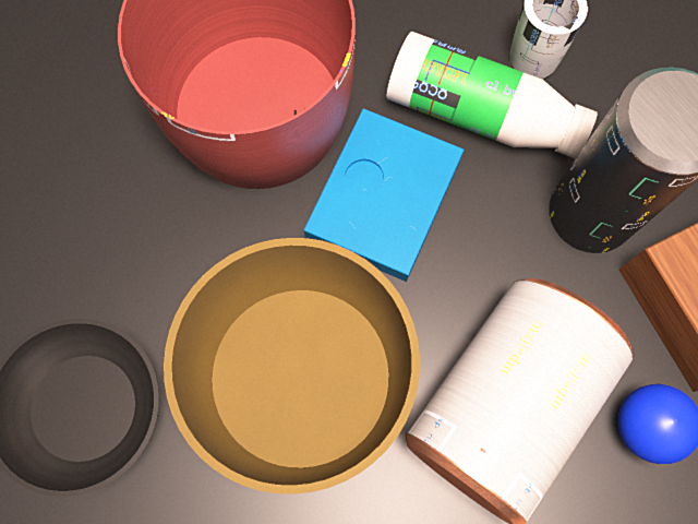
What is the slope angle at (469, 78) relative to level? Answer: 9°
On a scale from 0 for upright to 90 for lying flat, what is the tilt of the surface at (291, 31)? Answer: 11°
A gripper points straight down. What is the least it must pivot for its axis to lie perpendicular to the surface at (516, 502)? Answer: 39°
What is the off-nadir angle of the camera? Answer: 16°
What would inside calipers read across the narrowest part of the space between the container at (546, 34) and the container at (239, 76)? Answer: 4 inches
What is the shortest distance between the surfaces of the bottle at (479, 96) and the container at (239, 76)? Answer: 1 inch
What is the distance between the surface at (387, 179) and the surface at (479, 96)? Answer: 3 inches
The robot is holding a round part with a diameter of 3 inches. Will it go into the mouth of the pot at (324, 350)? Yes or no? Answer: yes
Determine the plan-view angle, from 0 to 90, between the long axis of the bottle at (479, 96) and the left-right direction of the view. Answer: 23°
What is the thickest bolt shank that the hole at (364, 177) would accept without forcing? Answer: 1 inch
